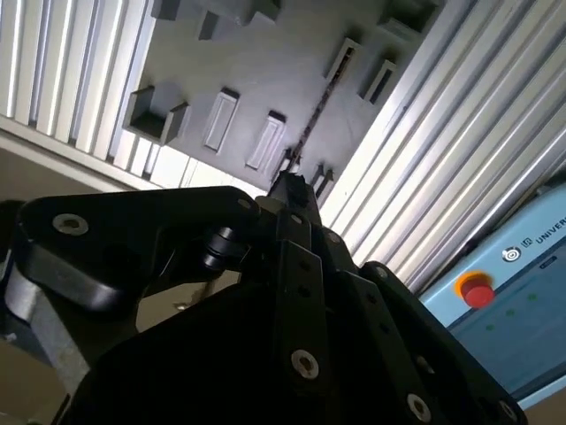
A straight line from the surface at column 384, row 315 to the surface at column 317, row 232 would be 43 millimetres long.
The image puts the surface at column 491, row 125 at a depth of 320 millimetres.
The surface at column 416, row 42 lies at roughly 291 millimetres from the camera.
Between the surface at column 281, row 97 and the surface at column 384, row 315, the more distant from the lens is the surface at column 281, row 97.
Between the surface at column 401, row 176 and the surface at column 317, row 232, the lens is nearest to the surface at column 317, row 232.
From the look of it, the surface at column 210, row 305 is 77 millimetres from the camera.
